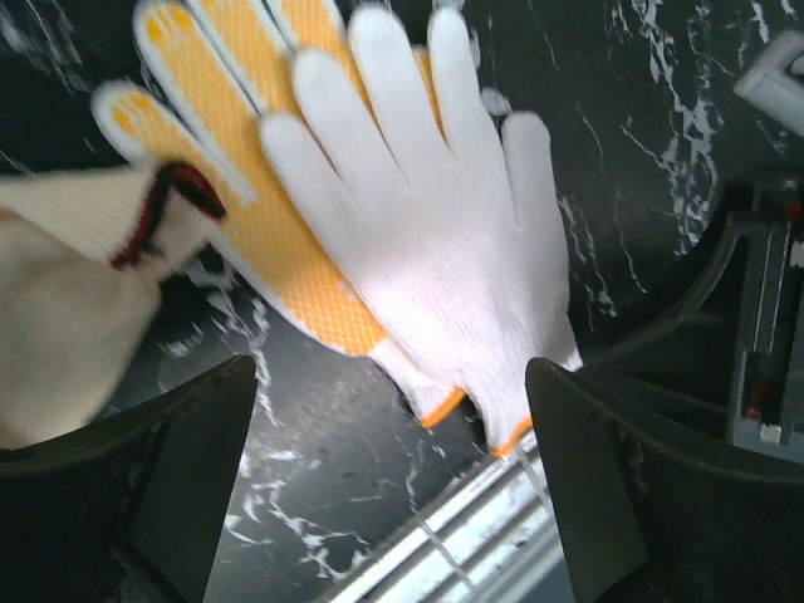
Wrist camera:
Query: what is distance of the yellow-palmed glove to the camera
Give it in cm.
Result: ~20.3 cm
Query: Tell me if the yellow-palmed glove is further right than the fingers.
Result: No
